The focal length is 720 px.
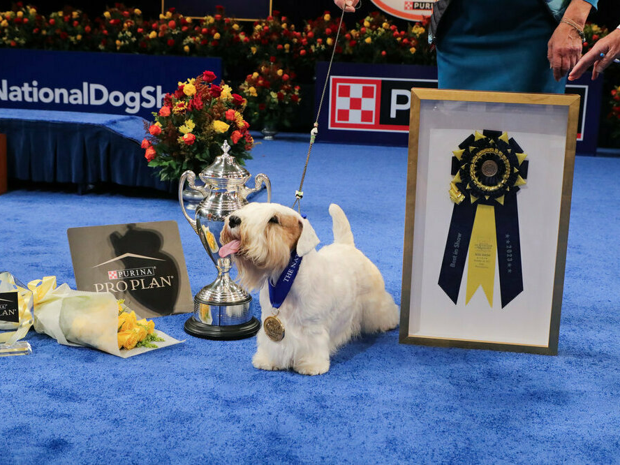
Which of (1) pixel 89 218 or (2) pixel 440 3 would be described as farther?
(1) pixel 89 218

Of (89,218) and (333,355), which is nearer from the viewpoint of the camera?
(333,355)

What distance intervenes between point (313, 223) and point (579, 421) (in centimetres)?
247

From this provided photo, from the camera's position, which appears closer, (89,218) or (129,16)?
(89,218)

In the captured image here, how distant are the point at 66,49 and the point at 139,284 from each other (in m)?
6.16

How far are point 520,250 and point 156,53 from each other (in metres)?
6.60

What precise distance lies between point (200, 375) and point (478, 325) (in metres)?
0.94

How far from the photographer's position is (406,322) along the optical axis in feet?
7.91

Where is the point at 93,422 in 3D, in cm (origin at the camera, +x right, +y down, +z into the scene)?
(-55, 48, 181)

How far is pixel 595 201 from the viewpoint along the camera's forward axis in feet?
17.0

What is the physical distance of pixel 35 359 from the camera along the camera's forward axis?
222cm

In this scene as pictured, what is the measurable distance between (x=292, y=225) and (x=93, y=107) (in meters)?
5.92

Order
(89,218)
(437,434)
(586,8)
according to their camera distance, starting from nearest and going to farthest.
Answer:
(437,434) < (586,8) < (89,218)

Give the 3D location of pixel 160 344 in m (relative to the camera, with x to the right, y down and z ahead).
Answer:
(-0.49, 0.37, 2.37)

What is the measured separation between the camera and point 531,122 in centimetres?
224

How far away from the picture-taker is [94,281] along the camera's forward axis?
261 centimetres

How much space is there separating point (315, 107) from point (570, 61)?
20.6 feet

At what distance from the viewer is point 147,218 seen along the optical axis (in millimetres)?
4270

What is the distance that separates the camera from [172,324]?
2598mm

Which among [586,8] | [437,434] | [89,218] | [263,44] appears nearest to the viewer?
[437,434]

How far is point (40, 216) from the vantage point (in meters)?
4.22

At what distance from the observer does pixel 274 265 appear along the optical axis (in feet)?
6.75

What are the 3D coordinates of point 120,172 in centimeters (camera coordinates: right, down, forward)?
(-128, -41, 480)
